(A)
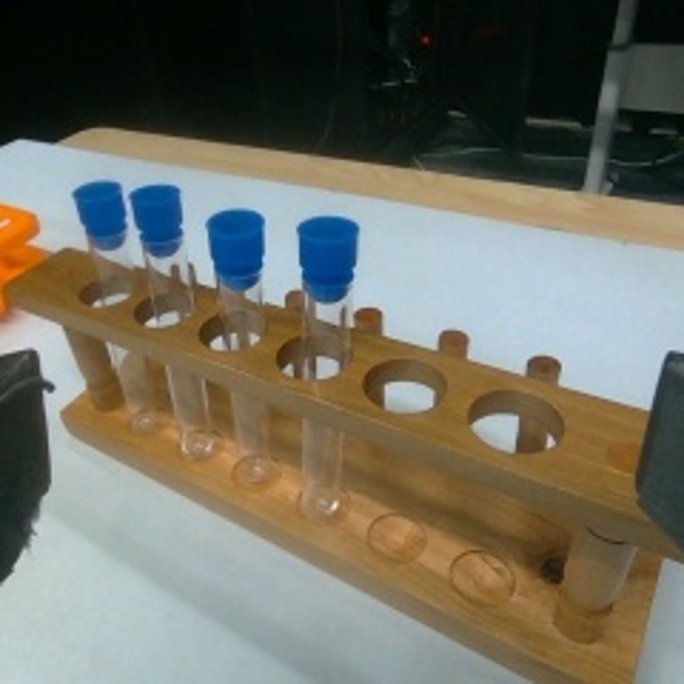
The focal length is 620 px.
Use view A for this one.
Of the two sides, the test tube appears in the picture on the left.
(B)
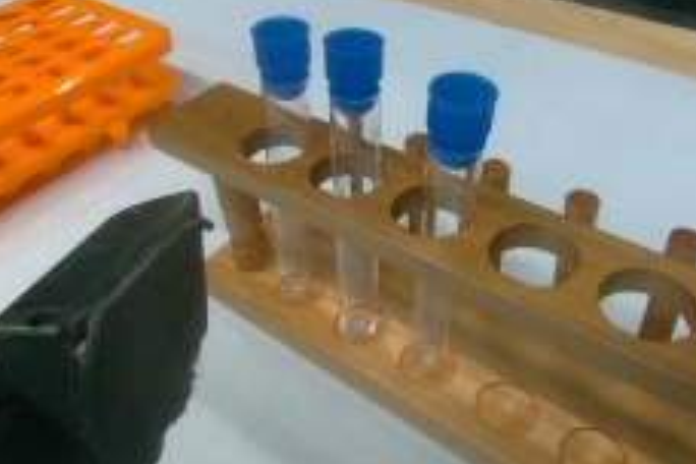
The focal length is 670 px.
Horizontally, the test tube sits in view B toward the right.
